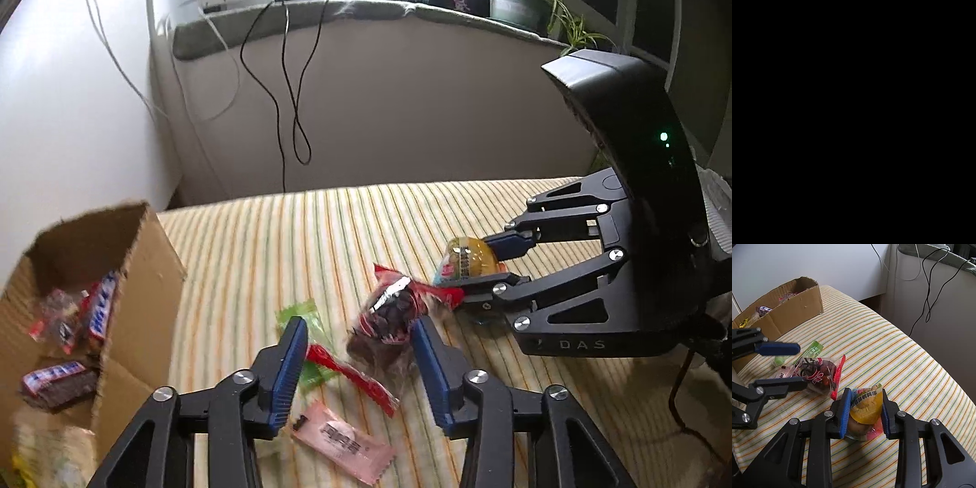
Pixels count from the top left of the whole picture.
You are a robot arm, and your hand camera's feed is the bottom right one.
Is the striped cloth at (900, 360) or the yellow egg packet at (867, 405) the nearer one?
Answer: yellow egg packet
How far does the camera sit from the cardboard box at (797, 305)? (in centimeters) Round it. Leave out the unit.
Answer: 16
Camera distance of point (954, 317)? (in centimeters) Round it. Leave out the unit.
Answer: 26
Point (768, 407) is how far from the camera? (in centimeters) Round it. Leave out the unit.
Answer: 12
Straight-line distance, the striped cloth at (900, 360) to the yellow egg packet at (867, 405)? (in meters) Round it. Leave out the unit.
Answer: 0.08
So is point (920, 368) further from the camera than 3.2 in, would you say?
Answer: Yes.
